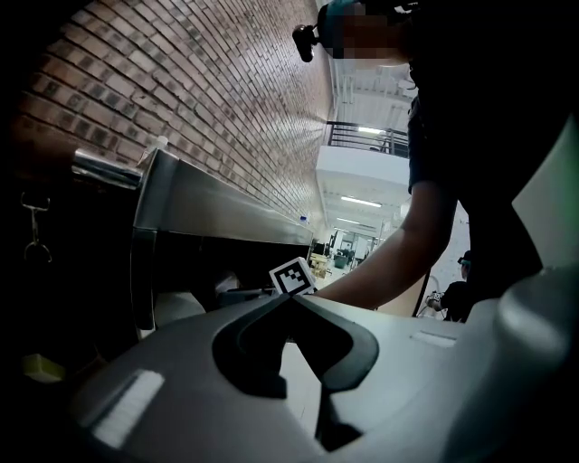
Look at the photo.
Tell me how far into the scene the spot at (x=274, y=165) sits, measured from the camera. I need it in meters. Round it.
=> 1.2 metres
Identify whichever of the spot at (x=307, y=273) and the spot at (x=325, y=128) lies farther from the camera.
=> the spot at (x=325, y=128)
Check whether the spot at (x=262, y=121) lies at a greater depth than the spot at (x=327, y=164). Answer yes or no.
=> no
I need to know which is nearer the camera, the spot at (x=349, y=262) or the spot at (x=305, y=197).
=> the spot at (x=305, y=197)
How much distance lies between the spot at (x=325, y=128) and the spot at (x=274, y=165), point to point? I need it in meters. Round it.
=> 2.6 metres
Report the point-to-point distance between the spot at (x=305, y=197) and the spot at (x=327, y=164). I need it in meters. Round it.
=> 0.9 metres
